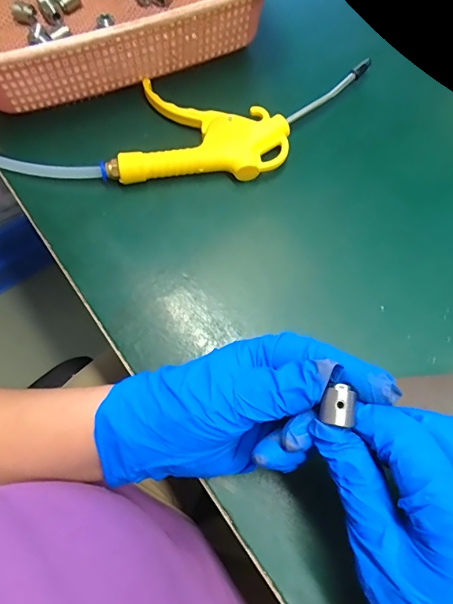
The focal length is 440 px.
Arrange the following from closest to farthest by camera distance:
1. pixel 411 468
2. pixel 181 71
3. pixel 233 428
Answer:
1. pixel 411 468
2. pixel 233 428
3. pixel 181 71

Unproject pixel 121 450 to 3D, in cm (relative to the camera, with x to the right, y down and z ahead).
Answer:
(-5.7, 8.1, 23.8)

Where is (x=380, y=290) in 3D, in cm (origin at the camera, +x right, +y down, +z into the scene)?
(11.1, -0.9, 31.4)

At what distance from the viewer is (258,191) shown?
34.5cm

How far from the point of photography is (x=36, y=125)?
37.0 cm

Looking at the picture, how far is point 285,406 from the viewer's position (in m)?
0.20

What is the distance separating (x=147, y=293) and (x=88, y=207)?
3.39 inches

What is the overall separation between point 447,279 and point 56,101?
1.107 ft

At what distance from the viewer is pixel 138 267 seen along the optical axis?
31.6 cm

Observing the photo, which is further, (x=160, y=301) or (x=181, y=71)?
(x=181, y=71)

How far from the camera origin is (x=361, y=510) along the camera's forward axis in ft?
0.62

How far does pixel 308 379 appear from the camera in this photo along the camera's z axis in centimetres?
19.6

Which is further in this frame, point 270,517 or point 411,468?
point 270,517

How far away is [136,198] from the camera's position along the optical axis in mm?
341

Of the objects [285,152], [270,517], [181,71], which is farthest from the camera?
[181,71]

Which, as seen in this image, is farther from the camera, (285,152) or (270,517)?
(285,152)

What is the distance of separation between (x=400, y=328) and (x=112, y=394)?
197 mm

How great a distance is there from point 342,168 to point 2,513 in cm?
31.7

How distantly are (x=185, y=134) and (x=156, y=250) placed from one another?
10.7 centimetres

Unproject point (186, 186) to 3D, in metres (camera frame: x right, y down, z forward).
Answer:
(-0.031, -0.092, 0.347)

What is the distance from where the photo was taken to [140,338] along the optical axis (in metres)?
0.30

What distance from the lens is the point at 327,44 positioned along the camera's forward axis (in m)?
0.40

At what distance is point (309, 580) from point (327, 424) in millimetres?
124
